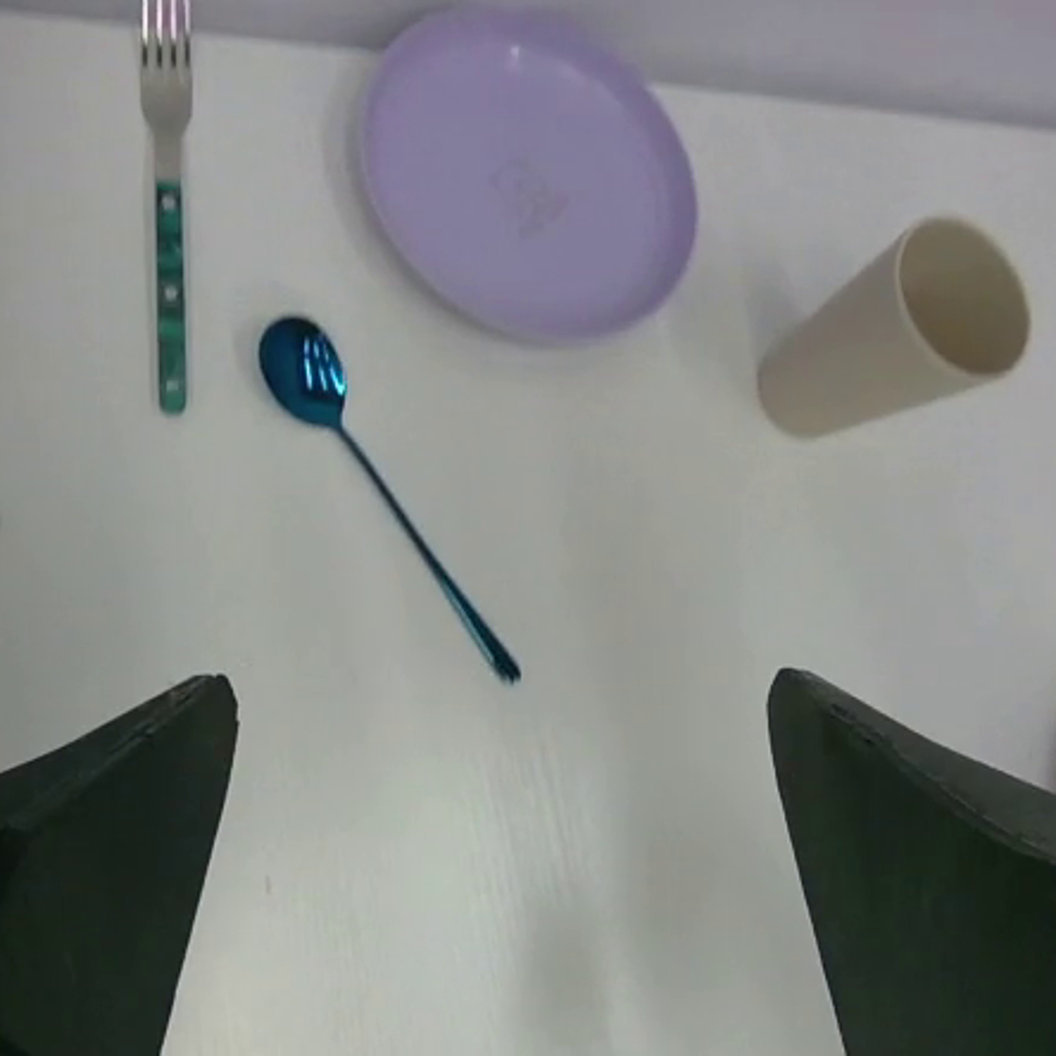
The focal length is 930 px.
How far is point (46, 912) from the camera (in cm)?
8.9
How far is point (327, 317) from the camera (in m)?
0.475
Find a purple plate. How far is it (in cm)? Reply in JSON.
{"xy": [531, 189], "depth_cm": 53.2}
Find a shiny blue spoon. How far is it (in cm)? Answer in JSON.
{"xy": [298, 357], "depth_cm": 44.0}
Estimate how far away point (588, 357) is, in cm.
52.5
